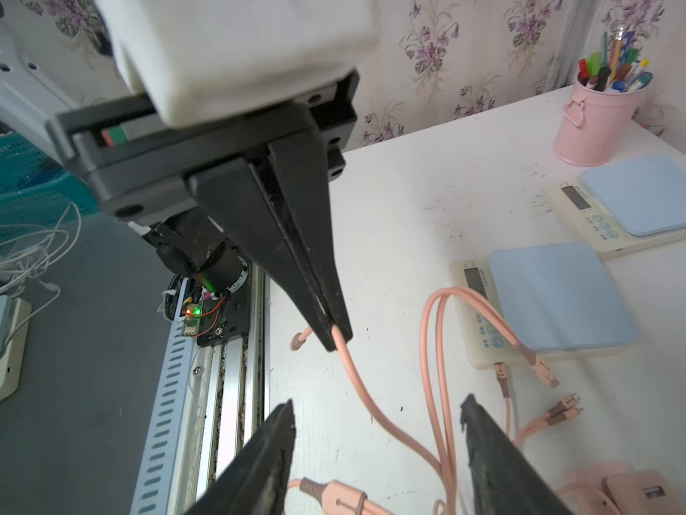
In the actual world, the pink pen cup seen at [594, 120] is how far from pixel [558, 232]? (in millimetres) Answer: approximately 171 millimeters
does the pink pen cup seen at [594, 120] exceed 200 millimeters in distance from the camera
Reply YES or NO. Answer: YES
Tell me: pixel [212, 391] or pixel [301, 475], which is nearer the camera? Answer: pixel [301, 475]
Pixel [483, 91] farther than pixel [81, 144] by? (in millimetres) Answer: approximately 546 millimeters
